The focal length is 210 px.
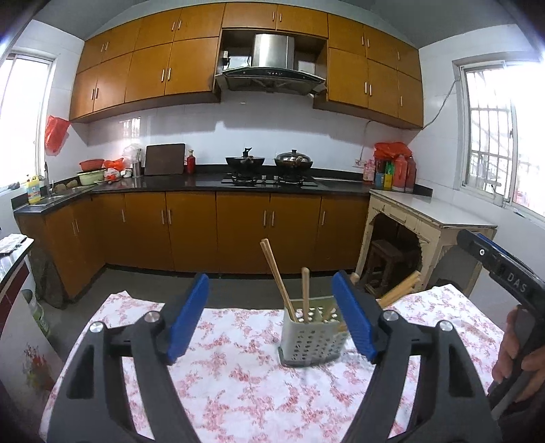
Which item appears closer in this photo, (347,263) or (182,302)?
(182,302)

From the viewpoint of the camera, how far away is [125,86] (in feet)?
3.884

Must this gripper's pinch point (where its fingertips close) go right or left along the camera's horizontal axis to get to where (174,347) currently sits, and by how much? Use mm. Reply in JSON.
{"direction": "left", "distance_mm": 40}

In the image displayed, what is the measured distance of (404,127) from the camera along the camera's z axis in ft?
5.894

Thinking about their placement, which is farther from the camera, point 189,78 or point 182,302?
point 189,78

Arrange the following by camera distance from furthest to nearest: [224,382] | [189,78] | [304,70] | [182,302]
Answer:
[304,70], [189,78], [224,382], [182,302]

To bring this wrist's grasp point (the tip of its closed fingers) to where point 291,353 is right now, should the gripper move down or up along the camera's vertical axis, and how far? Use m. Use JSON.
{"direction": "down", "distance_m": 0.209}

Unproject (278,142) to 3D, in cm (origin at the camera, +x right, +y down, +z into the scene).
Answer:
(6.5, -75.3, 186.9)

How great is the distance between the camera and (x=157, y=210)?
1.387 metres

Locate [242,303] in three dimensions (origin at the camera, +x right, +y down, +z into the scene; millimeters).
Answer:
(-208, 578, 1409)

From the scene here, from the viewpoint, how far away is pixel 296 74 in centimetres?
128.2

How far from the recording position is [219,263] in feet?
5.248

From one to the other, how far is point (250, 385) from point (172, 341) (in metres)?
0.348

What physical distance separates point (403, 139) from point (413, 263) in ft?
4.699

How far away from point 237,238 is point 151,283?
82.8cm

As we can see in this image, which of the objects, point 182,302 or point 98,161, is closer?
point 182,302

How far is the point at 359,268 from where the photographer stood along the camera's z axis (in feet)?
5.401

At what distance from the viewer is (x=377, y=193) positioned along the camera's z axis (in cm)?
138.9

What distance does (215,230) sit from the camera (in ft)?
4.910

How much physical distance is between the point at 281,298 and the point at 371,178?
1475mm

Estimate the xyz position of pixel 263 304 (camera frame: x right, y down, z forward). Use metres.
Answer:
(-0.060, 0.585, 1.422)

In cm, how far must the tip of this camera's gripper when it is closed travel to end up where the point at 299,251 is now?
153.2

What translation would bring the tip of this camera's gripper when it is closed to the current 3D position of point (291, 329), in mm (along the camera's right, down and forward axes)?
(32, 142, 184)

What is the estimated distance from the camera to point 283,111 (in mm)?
1780

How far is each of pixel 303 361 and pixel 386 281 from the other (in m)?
1.197

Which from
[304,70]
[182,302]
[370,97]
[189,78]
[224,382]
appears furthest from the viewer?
[304,70]

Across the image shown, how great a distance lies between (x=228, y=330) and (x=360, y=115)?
209.1cm
